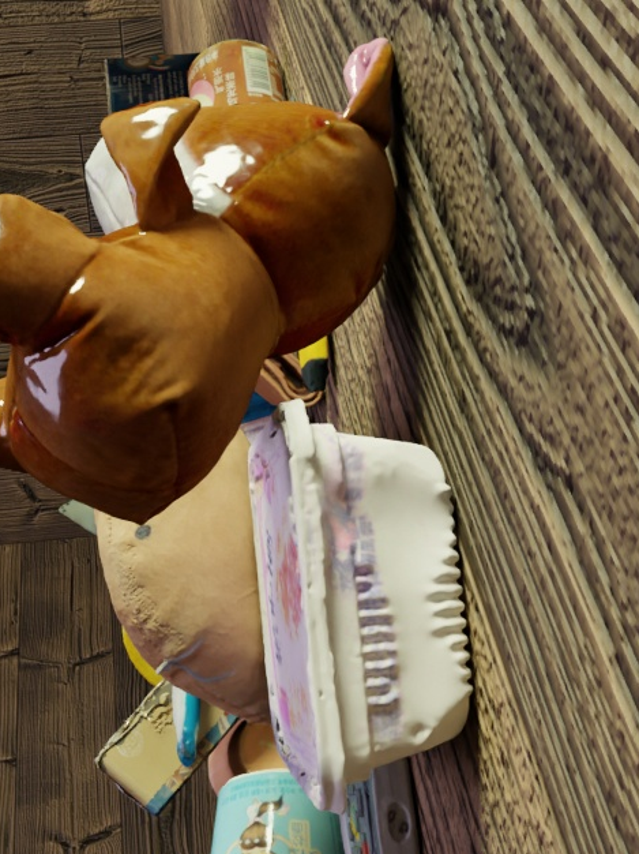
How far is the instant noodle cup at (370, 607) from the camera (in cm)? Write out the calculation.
Edge pixels: (297, 402), (337, 813)
Physical size ~ 15.7 cm
Apparent size = sqrt((337 - 297)**2 + (813 - 402)**2) = 413 px
Focal length ~ 1250 px
Depth = focal length * physical size / apparent size = 1250 * 15.7 / 413 = 47.5 cm
